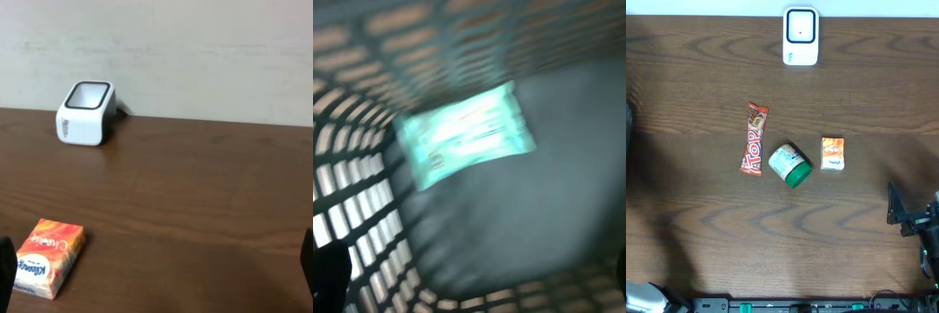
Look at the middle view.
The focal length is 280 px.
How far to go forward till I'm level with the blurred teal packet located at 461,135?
about 20.9 cm
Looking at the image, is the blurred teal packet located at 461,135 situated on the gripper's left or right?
left
